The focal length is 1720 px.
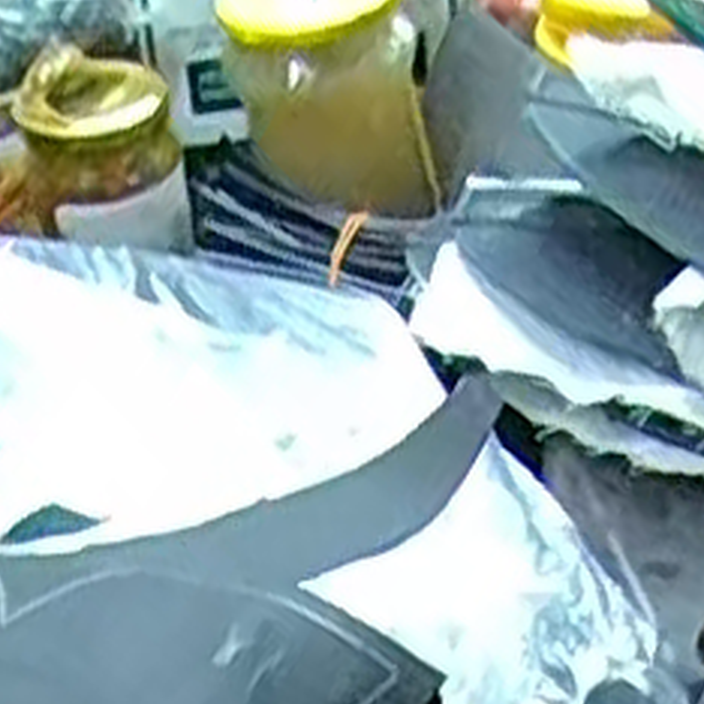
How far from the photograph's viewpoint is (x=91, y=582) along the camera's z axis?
43.6cm

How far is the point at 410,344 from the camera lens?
22.38 inches

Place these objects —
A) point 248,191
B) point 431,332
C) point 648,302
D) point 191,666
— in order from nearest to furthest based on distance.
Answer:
1. point 191,666
2. point 648,302
3. point 431,332
4. point 248,191

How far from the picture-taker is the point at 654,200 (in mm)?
557

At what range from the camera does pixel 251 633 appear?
1.355ft

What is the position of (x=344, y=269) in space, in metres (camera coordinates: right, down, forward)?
(-0.003, -0.032, 0.665)

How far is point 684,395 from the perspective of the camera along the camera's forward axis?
55.3cm

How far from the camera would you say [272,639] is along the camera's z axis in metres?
0.41

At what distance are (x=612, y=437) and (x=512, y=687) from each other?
5.38 inches

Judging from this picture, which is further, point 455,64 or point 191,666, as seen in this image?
point 455,64

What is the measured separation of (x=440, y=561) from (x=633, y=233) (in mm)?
140

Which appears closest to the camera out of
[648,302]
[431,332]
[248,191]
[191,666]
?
[191,666]

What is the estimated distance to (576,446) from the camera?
1.942 ft

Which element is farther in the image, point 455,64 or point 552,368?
point 455,64

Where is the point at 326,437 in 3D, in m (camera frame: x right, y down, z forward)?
(-0.008, 0.027, 0.535)

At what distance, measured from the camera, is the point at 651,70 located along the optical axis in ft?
1.82

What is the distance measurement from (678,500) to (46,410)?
0.21 metres

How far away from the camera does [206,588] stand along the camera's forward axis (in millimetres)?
434

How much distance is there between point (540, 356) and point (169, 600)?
0.670 ft

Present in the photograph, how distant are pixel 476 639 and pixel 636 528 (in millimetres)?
129

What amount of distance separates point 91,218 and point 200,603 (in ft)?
0.92

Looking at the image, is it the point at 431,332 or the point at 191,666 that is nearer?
the point at 191,666

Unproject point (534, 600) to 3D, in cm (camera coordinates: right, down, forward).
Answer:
(5.1, 7.0, 48.1)
